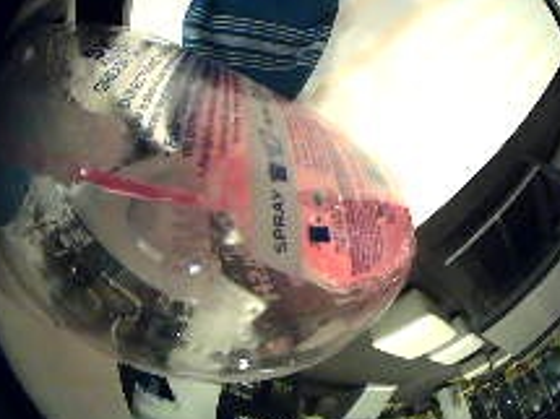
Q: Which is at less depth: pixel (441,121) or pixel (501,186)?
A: Pixel (441,121)
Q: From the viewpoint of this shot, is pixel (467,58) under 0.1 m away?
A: No
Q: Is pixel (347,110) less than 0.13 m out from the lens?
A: No
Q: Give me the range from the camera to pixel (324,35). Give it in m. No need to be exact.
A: About 0.21 m
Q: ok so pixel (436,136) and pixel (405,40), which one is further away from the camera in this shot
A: Pixel (436,136)
